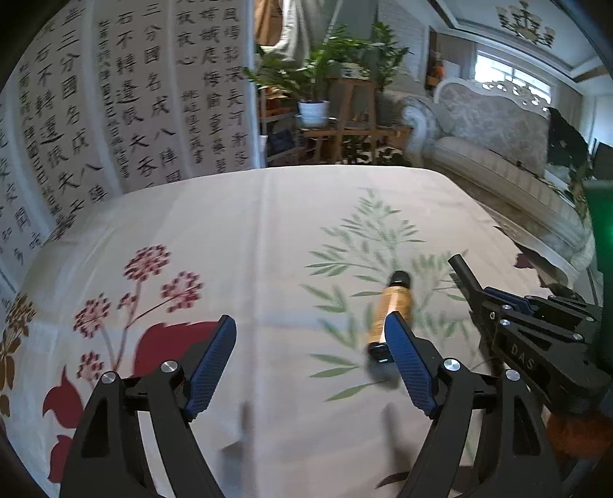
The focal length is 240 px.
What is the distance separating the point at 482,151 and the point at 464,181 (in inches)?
10.56

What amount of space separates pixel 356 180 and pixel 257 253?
19.9cm

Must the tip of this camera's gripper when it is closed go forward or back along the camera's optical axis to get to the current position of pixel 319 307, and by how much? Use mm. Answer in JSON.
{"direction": "forward", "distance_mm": 43}

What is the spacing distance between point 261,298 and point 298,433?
0.103m

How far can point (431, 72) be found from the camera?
3061 mm

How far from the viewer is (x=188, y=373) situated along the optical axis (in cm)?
7.0

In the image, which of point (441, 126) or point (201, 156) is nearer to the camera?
point (201, 156)

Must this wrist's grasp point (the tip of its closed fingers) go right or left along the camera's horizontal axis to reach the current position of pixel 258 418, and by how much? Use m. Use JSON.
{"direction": "left", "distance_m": 0.030}

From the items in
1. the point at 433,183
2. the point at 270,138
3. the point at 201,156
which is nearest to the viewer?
the point at 433,183

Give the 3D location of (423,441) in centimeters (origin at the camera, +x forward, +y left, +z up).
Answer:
(9.8, -7.0, -11.3)

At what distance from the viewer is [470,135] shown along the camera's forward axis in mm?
1430

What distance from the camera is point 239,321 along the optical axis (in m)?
0.162

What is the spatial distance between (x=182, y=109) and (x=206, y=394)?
912 mm

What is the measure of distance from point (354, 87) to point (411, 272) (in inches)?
46.20

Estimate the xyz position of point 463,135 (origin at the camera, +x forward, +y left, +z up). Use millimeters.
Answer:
(1476, -1297, 1031)

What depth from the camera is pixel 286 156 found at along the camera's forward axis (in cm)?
138.0

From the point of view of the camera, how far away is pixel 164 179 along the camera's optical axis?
73.3cm

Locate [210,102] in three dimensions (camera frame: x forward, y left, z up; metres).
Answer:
(0.695, 0.378, 0.592)

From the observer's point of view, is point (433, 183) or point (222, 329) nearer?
point (222, 329)

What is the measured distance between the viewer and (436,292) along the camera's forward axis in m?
0.183

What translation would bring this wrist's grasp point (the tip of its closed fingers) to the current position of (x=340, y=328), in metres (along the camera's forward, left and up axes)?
(0.030, -0.022, -0.016)

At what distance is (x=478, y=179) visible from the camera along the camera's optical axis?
3.708 ft

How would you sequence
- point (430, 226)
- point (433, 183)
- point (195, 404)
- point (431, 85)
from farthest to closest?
1. point (431, 85)
2. point (433, 183)
3. point (430, 226)
4. point (195, 404)

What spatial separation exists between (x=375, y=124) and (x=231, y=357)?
127.2cm

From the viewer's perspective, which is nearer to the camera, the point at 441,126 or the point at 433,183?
the point at 433,183

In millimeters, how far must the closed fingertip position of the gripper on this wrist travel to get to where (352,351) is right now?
44

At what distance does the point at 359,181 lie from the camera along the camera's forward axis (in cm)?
32.8
